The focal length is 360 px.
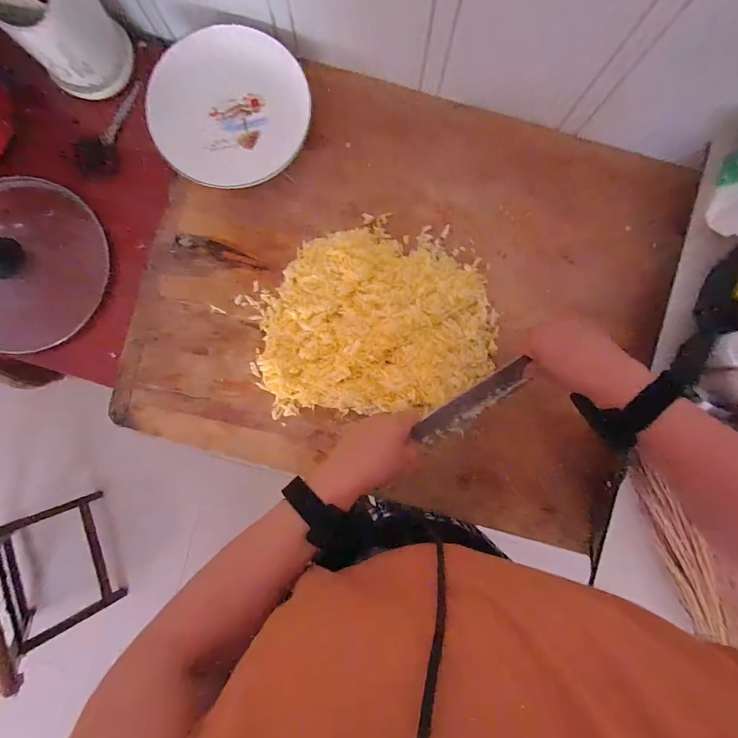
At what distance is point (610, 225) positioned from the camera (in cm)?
48.3

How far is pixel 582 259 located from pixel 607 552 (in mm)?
400

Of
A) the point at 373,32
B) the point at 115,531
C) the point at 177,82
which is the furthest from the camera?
the point at 115,531

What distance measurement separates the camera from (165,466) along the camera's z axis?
4.346ft

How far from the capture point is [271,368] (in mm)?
462

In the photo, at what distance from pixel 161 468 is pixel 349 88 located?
134.5cm

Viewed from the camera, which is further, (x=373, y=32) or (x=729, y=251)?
(x=373, y=32)

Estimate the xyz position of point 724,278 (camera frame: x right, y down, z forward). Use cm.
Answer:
(39.8, -10.1, 39.8)

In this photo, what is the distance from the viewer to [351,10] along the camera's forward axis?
0.500 metres

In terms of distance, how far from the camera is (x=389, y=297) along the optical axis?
1.499 feet

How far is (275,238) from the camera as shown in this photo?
47.7 centimetres

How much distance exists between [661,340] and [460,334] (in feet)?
0.785

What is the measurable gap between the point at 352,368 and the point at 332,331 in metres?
0.055

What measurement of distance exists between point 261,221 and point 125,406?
0.313 metres

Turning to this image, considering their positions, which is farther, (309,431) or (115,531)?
(115,531)

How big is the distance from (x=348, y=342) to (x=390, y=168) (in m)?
0.257

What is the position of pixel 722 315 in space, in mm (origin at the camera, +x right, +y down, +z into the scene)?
(390, -59, 392)

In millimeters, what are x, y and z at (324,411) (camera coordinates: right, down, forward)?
(-61, 58, 487)

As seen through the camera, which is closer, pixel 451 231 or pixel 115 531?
pixel 451 231

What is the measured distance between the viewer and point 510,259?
50.4 centimetres

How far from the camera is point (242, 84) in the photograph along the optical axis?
0.477 metres

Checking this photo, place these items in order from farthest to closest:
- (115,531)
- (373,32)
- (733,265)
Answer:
(115,531) → (373,32) → (733,265)

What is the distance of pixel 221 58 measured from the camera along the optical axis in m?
0.454
